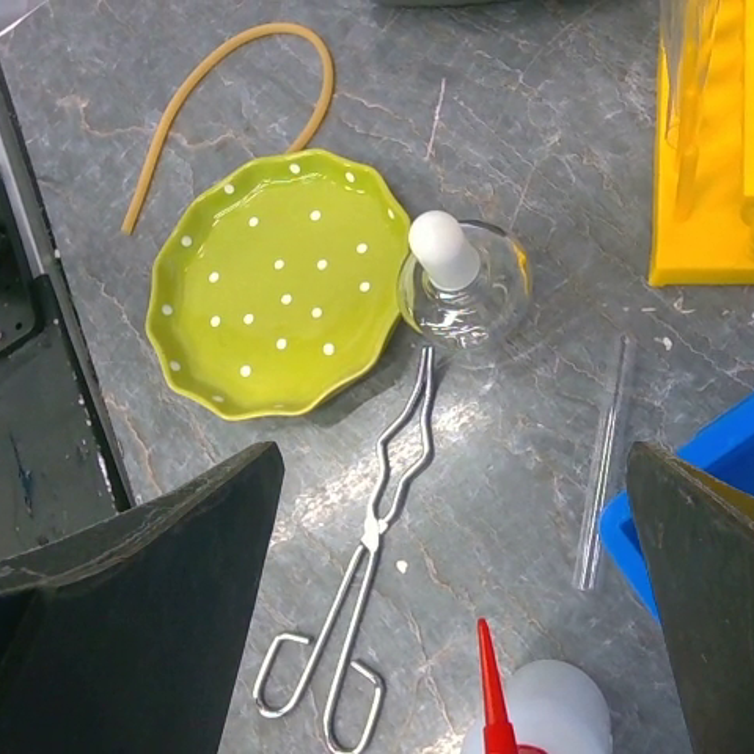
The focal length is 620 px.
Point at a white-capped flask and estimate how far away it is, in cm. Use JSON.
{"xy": [461, 275], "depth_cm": 31.7}
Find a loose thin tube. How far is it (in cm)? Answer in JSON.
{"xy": [605, 464], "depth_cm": 34.9}
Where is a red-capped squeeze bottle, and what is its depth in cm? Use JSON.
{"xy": [552, 715], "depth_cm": 24.7}
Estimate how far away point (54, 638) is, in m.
0.067
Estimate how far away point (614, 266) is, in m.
0.380
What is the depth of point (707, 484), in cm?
11.2
